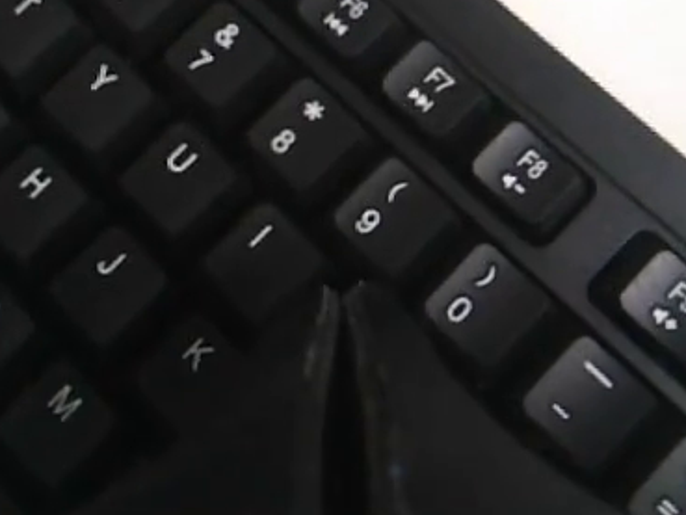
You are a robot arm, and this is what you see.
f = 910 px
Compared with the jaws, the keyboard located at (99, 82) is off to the left.
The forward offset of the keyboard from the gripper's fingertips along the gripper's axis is 4.3 cm.
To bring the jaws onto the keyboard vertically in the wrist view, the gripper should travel 3.0 cm up.
